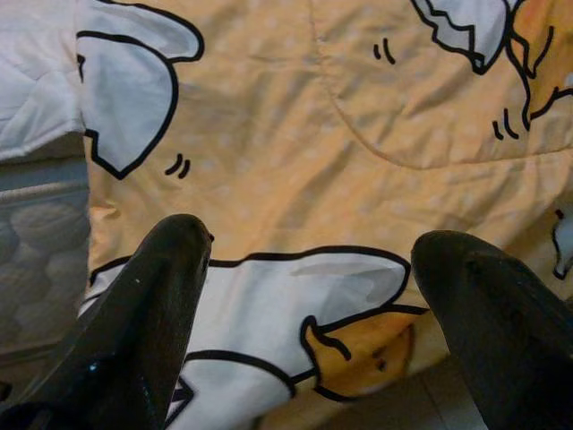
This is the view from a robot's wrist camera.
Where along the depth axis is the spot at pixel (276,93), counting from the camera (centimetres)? 31.1 cm
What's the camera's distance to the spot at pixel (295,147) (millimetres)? 304 mm
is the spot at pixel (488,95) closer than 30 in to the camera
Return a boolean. true
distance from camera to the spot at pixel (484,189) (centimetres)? 30.7 cm
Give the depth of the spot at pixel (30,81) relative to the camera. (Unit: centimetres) 31.6 cm
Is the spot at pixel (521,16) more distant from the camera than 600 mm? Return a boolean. false
